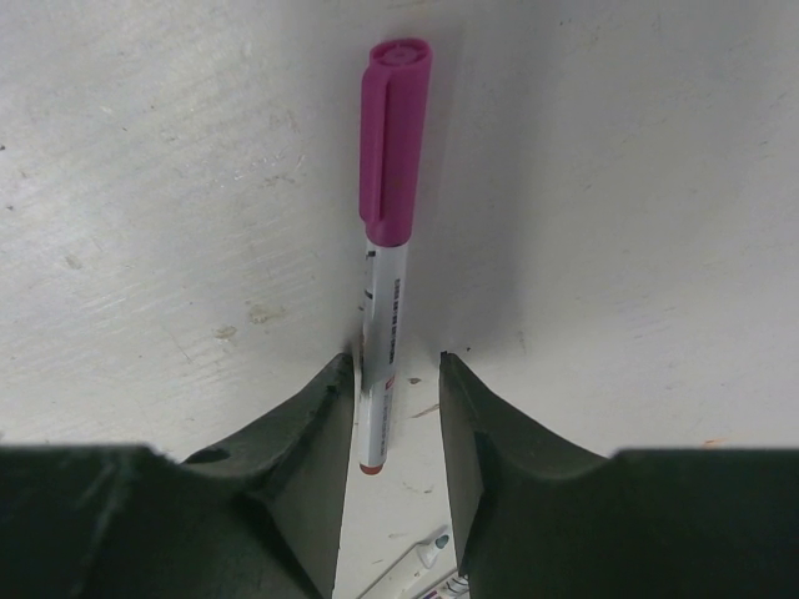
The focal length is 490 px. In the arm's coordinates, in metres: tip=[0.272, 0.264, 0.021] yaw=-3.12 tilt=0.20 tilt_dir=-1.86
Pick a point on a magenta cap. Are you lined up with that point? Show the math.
Magenta cap: pixel (397, 71)
Going straight down, the gripper lands at: (396, 360)
Offset right in the picture ~ 0.000 m
Offset up in the picture ~ 0.085 m
Picture right, in the arm's axes = (cos(yaw), sin(yaw)) = (cos(-3.12), sin(-3.12)) = (-1.000, -0.022)
Picture up, in the arm's axes = (-sin(yaw), cos(yaw)) = (0.022, -1.000)
Move = offset right * picture right + offset up * picture up = 0.000 * (-1.000, -0.022) + 0.085 * (0.022, -1.000) = (0.002, -0.085) m
Goal = tip + move = (0.272, 0.264) + (0.002, -0.085) = (0.274, 0.179) m
Distance to move = sqrt(0.002**2 + (-0.085)**2) = 0.085 m
Lined up (within 0.02 m)? 0.085 >= 0.02, so no
